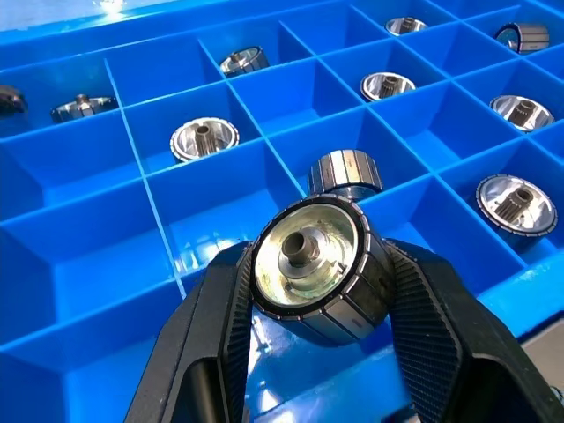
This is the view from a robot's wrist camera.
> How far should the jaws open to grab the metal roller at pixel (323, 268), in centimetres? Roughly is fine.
Approximately 4cm.
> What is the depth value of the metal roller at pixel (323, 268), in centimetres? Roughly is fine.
It's about 8cm away.
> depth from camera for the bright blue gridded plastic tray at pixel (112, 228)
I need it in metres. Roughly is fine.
Somewhere near 0.16m.
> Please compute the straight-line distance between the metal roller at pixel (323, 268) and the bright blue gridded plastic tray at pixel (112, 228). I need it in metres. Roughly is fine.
0.12m
